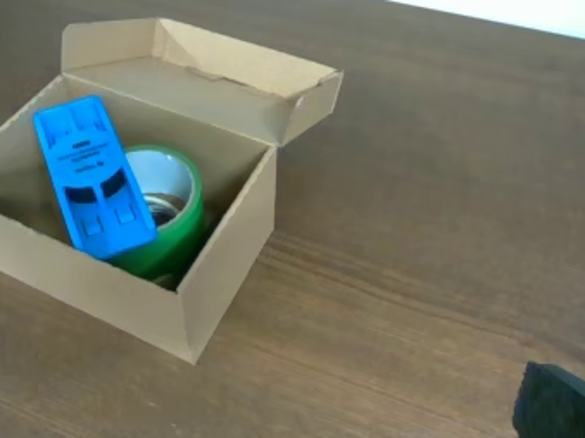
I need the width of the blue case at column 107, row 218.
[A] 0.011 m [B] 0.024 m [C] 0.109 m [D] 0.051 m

D

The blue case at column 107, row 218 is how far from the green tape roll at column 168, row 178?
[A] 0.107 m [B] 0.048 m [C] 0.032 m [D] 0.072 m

D

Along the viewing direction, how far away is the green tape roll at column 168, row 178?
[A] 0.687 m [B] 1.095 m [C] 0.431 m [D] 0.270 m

C

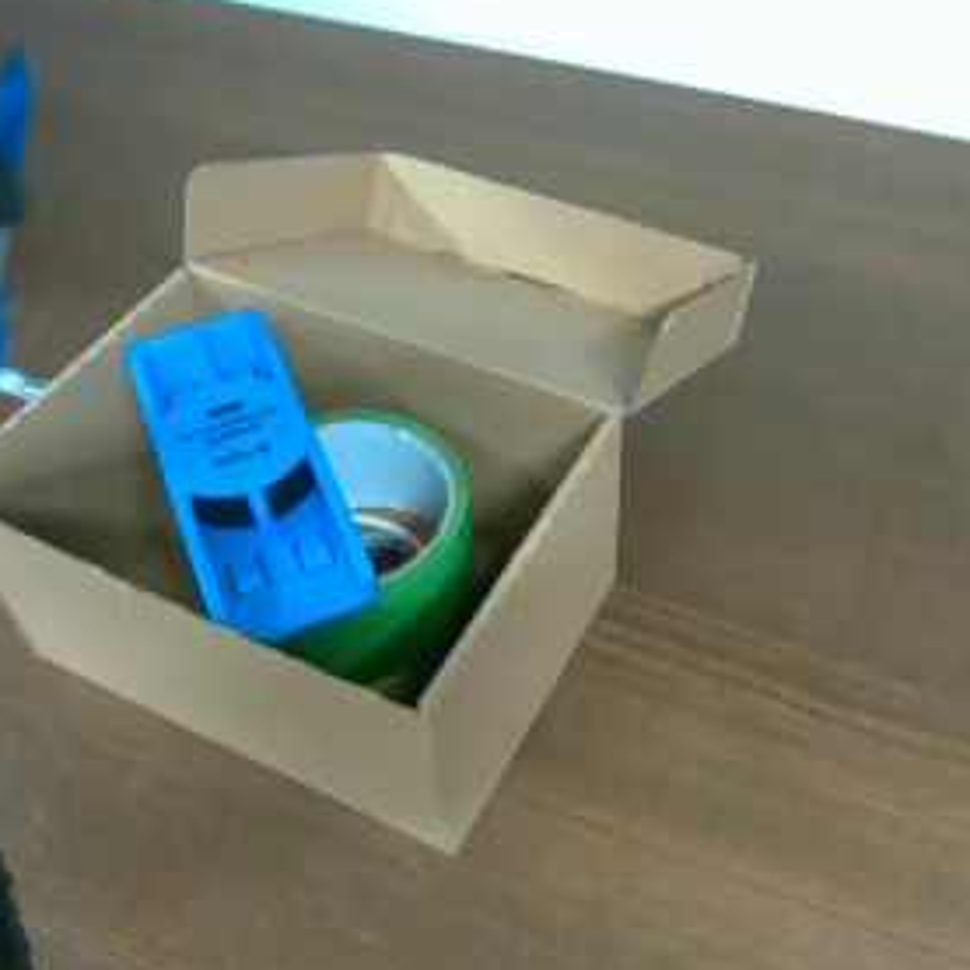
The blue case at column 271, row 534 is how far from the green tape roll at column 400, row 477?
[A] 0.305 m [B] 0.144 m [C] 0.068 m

C

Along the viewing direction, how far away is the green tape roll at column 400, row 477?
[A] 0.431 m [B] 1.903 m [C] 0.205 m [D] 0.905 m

A

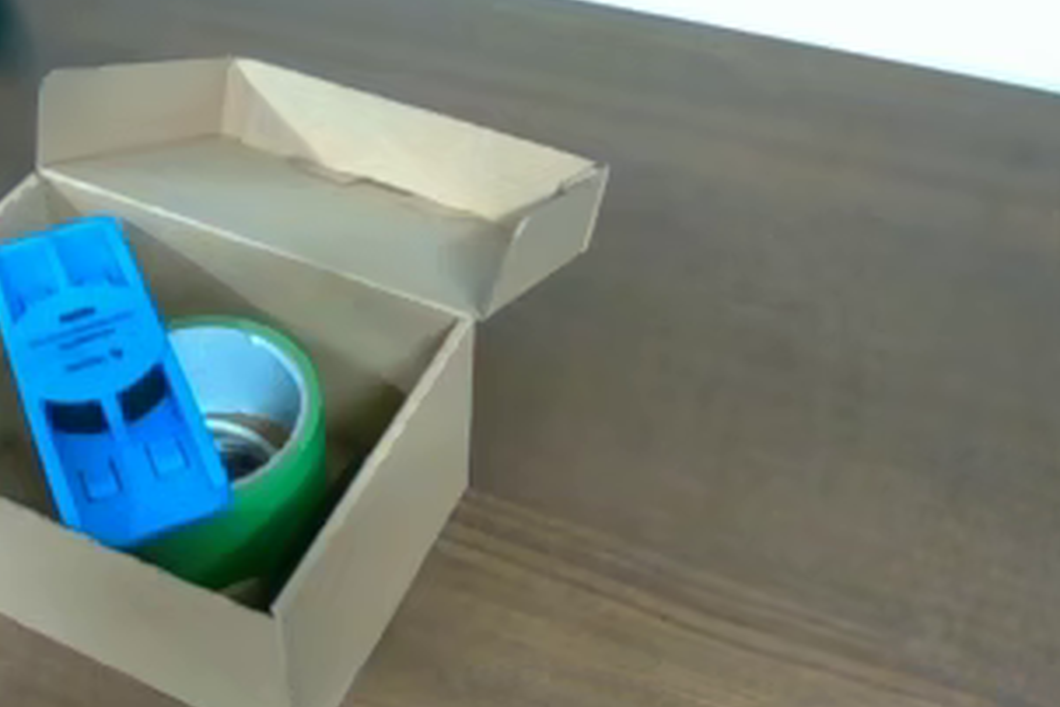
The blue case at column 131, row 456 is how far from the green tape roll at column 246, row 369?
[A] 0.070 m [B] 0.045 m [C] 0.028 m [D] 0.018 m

A

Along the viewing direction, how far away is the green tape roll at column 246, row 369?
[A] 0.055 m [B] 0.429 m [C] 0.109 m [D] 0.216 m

B

